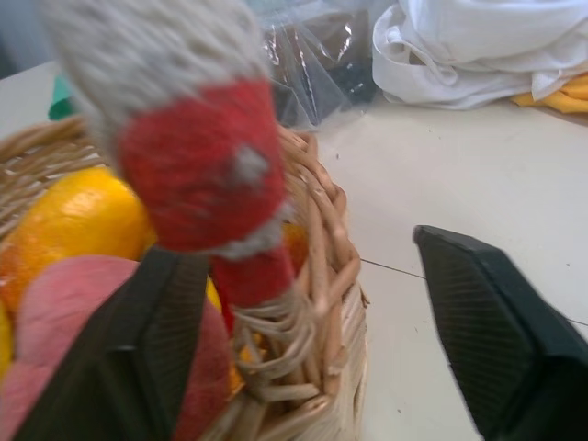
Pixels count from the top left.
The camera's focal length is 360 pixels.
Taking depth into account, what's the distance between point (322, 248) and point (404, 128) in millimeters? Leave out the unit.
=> 304
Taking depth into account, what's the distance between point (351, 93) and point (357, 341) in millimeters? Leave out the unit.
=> 309
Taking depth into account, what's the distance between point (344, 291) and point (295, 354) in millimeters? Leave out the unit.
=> 32
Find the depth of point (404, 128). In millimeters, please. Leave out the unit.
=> 371
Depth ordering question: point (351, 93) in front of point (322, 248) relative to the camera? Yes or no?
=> no
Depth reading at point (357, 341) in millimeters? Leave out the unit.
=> 106
